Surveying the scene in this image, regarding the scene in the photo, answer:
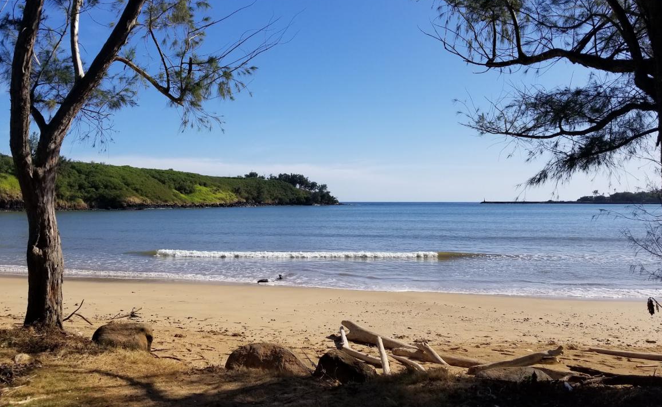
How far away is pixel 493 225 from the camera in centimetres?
4915

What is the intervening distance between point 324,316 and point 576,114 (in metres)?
6.76

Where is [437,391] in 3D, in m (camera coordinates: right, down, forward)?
(0.89, 1.58, 4.01)

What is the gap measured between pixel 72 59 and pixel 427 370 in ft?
18.5

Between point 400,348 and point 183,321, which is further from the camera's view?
point 183,321

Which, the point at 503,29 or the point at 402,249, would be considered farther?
the point at 402,249

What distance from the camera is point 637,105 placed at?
14.4 ft

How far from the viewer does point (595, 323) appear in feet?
32.3

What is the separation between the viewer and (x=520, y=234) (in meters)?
37.6

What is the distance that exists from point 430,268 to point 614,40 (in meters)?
15.3

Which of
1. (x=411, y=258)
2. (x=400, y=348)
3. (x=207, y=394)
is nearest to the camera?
(x=207, y=394)

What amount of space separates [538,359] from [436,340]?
2272 mm

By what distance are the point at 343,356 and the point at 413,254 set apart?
19.5 metres

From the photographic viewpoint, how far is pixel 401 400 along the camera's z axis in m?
3.86

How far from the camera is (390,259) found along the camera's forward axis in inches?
881

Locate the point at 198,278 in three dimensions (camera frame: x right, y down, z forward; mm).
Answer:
(-4471, 2559, 16297)

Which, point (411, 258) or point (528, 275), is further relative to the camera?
point (411, 258)

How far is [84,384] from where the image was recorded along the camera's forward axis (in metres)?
4.25

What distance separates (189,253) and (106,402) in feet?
69.6

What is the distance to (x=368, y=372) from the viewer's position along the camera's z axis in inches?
182

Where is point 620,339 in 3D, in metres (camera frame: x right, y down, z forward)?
(5.10, 2.39, 8.40)

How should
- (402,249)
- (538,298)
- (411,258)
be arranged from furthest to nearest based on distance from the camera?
1. (402,249)
2. (411,258)
3. (538,298)

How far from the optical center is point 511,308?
11.3m
